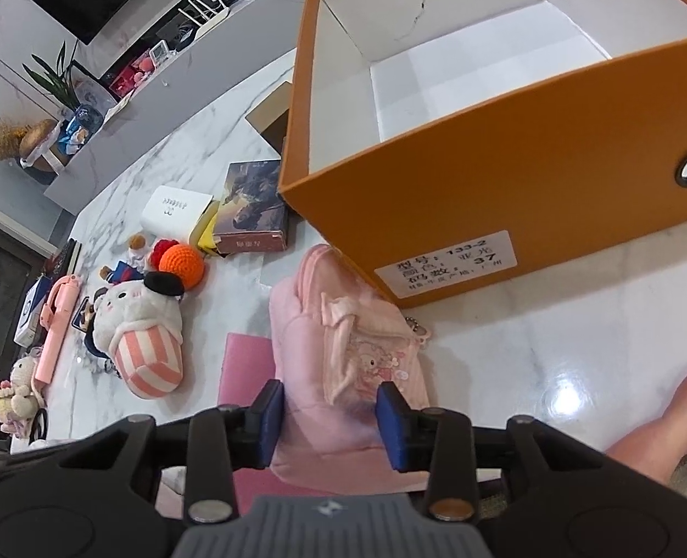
the depth at the point at (607, 284) in centimeters?
18.0 centimetres
Find a soft pink pouch and give the pixel. Write "none" for anything that's not in the picture.
(339, 353)
Give me the range from the camera to the empty orange box @ (531, 182). [centimeters]
Write "none" for anything that's not in the picture.
15.2 centimetres
